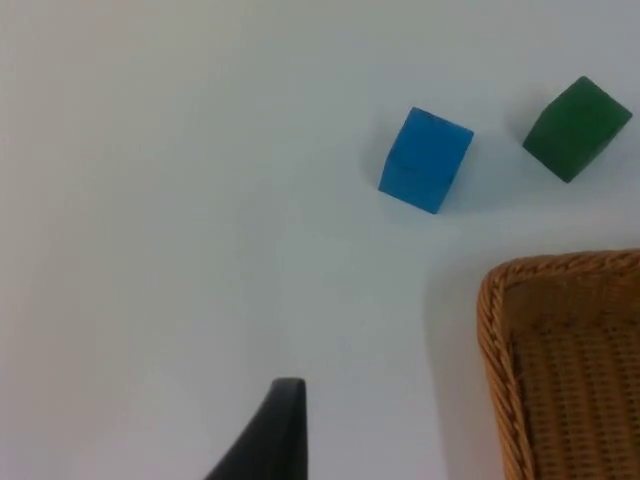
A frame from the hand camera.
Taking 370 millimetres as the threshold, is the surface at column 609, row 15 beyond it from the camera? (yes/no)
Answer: yes
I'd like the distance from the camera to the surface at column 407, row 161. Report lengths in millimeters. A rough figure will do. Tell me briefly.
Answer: Around 436 millimetres.
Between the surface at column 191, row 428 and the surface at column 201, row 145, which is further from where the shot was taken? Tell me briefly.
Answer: The surface at column 201, row 145.
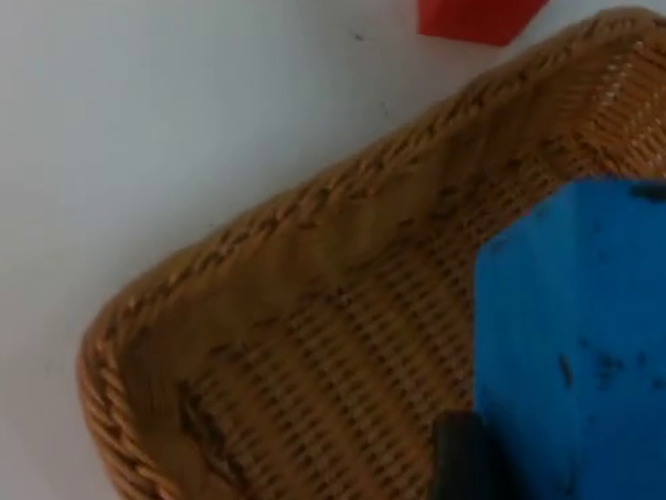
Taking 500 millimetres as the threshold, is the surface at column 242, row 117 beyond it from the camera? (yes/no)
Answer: no
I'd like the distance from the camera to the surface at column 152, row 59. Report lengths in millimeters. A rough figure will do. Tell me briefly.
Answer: Around 363 millimetres.
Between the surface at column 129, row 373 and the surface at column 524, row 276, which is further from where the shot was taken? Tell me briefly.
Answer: The surface at column 129, row 373.
